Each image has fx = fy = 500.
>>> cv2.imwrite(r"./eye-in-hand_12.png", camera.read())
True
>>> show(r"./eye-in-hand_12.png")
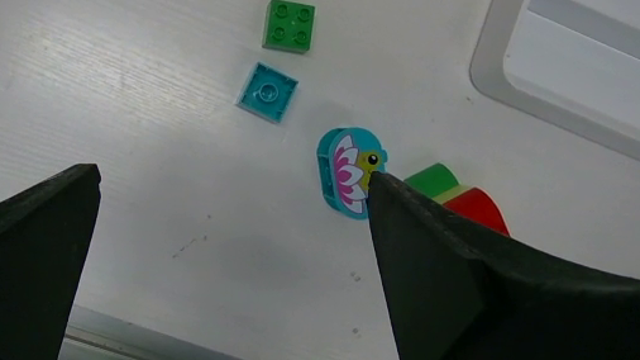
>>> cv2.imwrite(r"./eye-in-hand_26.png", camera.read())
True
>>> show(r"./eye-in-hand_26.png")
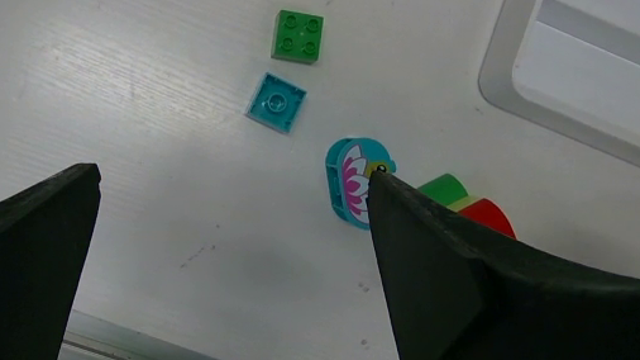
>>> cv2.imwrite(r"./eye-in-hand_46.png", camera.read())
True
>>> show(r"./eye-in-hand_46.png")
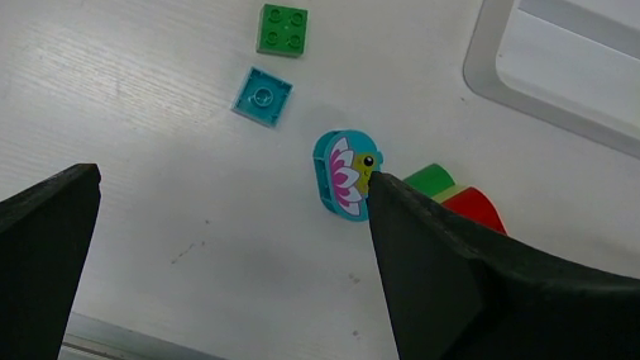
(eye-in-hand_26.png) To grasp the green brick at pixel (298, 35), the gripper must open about 3 cm.
